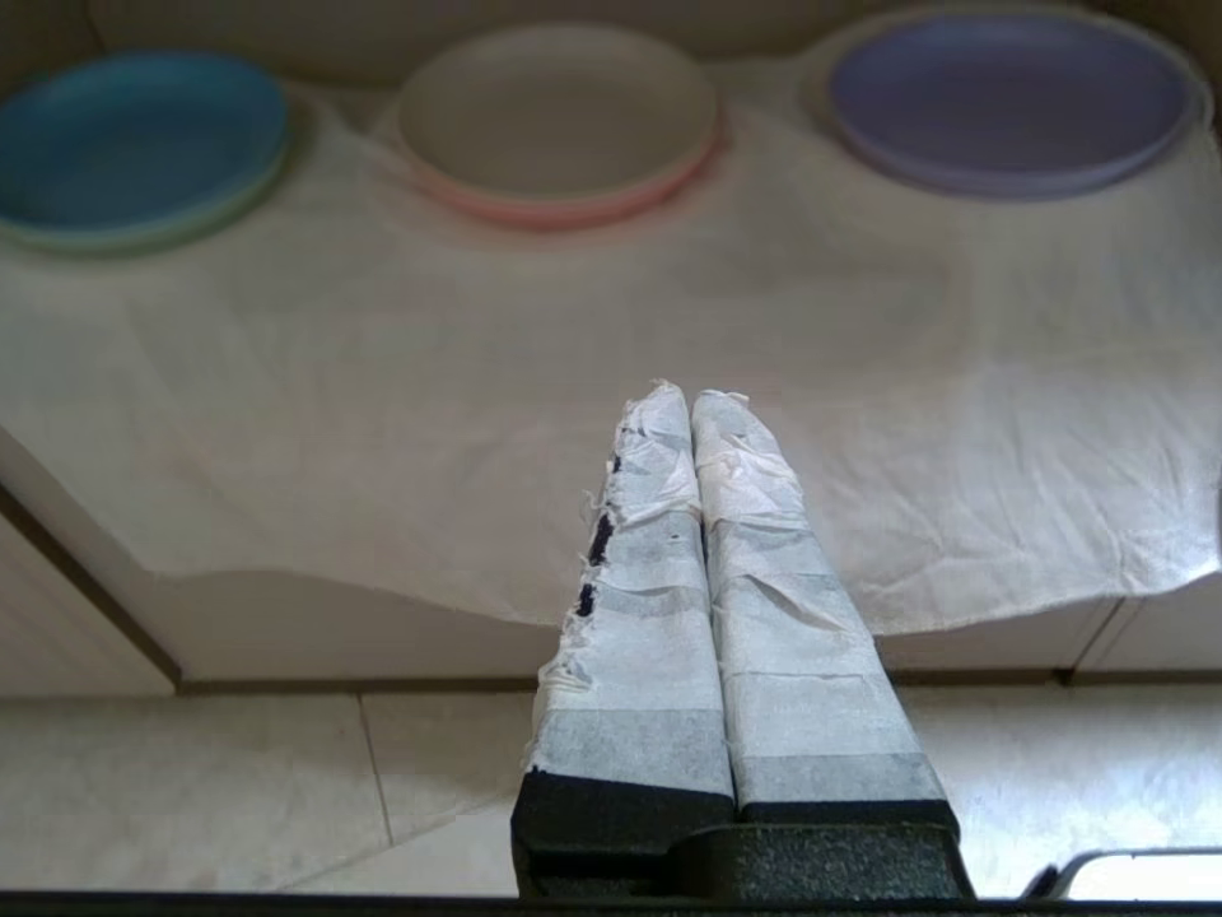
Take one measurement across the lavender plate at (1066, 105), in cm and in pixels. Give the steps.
Physical size ≈ 21.2 cm
Edges: (831, 105), (1206, 105)
Apparent size = 1206 - 831 = 375 px
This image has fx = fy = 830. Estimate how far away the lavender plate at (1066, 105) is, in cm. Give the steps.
Distance = focal length * physical size / apparent size = 830 * 21.2 / 375 = 46.9 cm
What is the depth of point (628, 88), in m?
0.559
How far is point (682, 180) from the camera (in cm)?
49.4
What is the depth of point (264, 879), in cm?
71.7
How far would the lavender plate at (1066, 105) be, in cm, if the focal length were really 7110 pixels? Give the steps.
Distance = focal length * physical size / apparent size = 7110 * 21.2 / 375 = 402.0 cm
